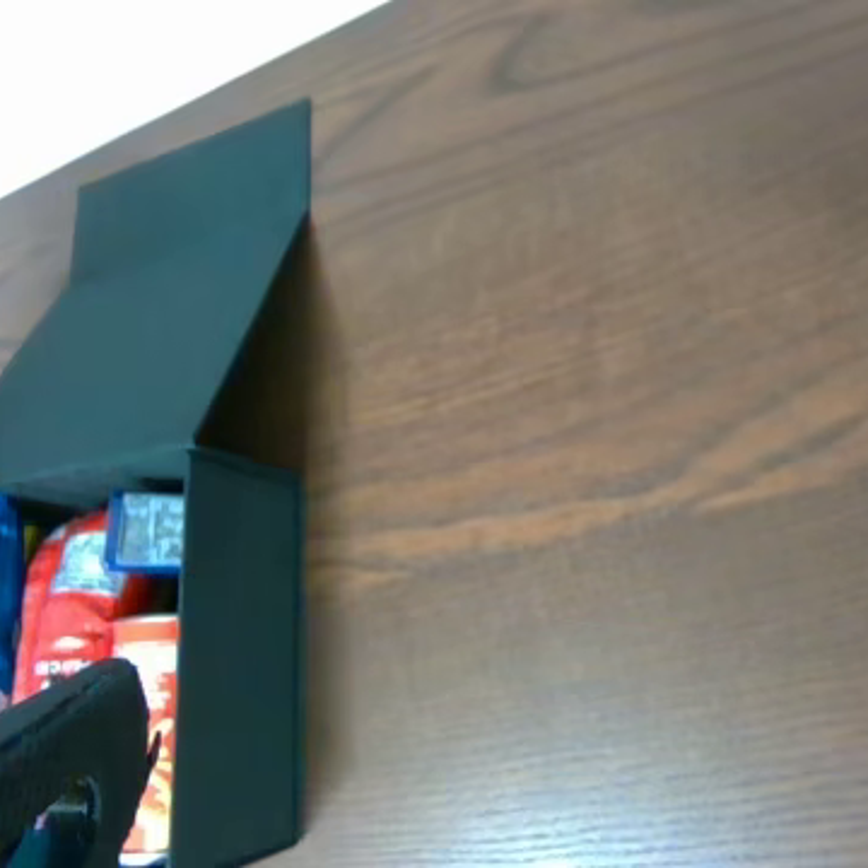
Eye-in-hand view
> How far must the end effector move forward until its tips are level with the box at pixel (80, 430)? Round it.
Around 28 cm
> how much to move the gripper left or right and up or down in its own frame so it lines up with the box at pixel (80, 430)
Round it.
Left by 22 cm, down by 9 cm
